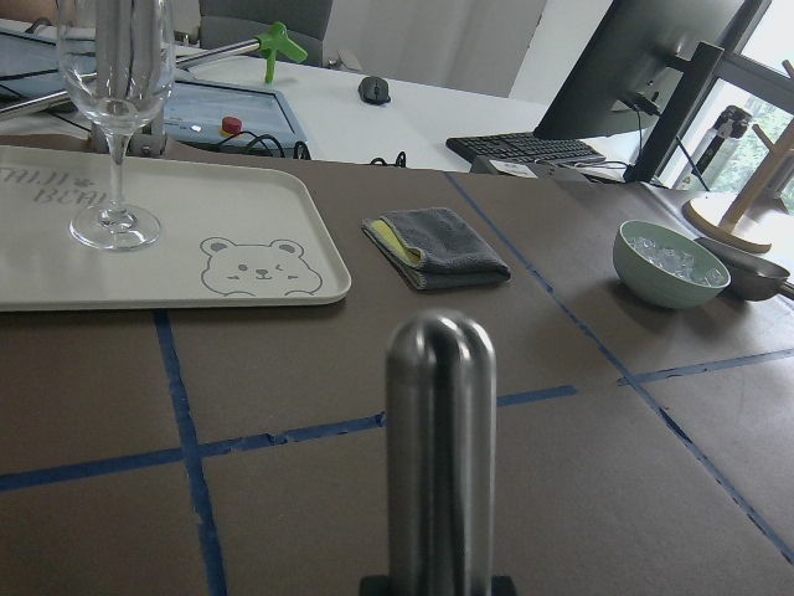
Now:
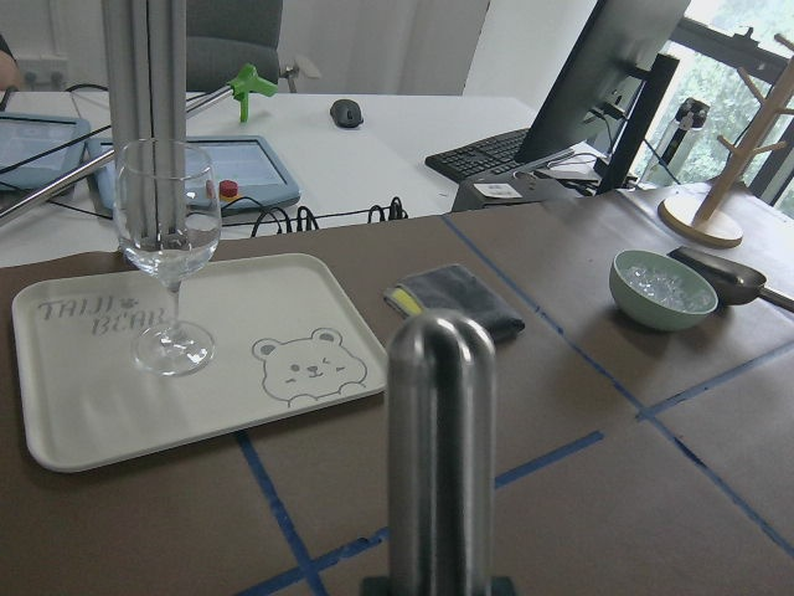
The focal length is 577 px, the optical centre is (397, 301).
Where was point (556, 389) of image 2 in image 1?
[532, 340]
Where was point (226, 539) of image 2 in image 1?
[110, 403]
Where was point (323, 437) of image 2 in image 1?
[253, 333]
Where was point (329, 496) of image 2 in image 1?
[243, 386]
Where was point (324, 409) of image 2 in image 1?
[263, 309]
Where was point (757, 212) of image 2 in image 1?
[790, 227]
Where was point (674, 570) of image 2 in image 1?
[632, 533]
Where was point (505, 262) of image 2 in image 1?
[504, 223]
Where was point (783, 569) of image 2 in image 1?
[766, 557]
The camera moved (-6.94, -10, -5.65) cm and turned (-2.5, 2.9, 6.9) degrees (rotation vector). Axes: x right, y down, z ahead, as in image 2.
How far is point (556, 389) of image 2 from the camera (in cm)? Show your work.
In image 1: (532, 340)
Lens distortion: small
Corrected for the turn = (532, 340) rotated by (2.5, -2.9, -6.9) degrees = (504, 300)
Shift in y = 300 − 389 = -89 px
Pixels from centre = 300 − 301 = -1 px
Depth = (focal length × move down − pixels from centre × move ahead) ÷ shift = (577 × (-10) − (-1) × (-5.65)) ÷ (-89) = (-5770 − 5.65) ÷ (-89) = -5775.65 ÷ (-89) = 64.9 cm
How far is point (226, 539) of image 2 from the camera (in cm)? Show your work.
In image 1: (110, 403)
Lens distortion: small
Corrected for the turn = (110, 403) rotated by (2.5, -2.9, -6.9) degrees = (88, 416)
Shift in x = 88 − 226 = -138 px
Pixels from centre = 88 − 397 = -309 px
Depth = (focal length × move right − pixels from centre × move ahead) ÷ shift = (577 × (-6.94) − (-309) × (-5.65)) ÷ (-138) = (-4004.38 − 1745.85) ÷ (-138) = -5750.23 ÷ (-138) = 41.7 cm
